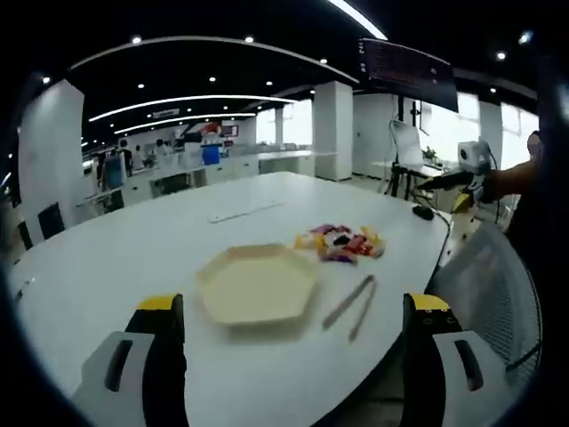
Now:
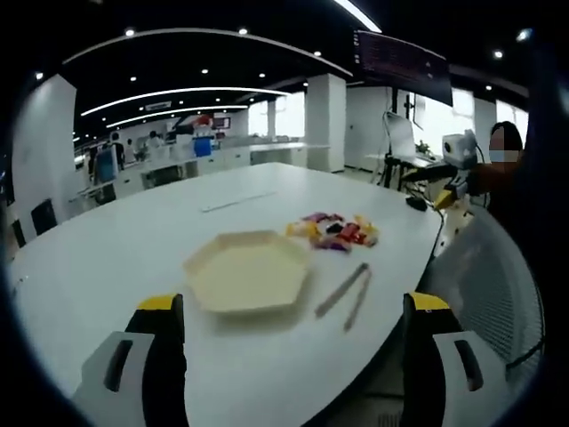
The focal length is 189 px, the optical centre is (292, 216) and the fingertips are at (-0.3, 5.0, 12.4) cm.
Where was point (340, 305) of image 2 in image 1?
[346, 316]
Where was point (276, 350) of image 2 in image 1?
[282, 360]
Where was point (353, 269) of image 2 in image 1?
[359, 281]
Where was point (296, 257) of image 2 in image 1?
[304, 270]
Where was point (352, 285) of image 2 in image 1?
[358, 296]
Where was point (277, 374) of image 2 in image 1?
[283, 382]
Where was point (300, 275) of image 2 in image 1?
[308, 287]
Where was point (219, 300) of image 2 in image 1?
[228, 312]
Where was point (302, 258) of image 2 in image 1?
[310, 271]
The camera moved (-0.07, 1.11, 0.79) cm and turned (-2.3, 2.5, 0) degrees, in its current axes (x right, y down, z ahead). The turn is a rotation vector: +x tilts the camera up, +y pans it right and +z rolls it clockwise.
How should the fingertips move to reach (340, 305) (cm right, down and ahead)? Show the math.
In image 1: (346, 316)
Lens distortion: too large to triangulate
Estimated depth: about 25.1 cm
Right of the camera: about 7.2 cm
Down from the camera: about 13.1 cm
From the fingertips = (right, down, depth) - fingertips = (7.2, 13.1, 25.1) - (-0.3, 5.0, 12.4) = (7.5, 8.1, 12.7) cm
Would closing now pinch that exact spot? no
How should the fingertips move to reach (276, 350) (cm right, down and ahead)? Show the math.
In image 1: (282, 360)
Lens distortion: too large to triangulate
Estimated depth: about 18.3 cm
Right of the camera: about -1.9 cm
Down from the camera: about 16.1 cm
From the fingertips = (right, down, depth) - fingertips = (-1.9, 16.1, 18.3) - (-0.3, 5.0, 12.4) = (-1.6, 11.1, 5.9) cm
Would closing now pinch that exact spot? no
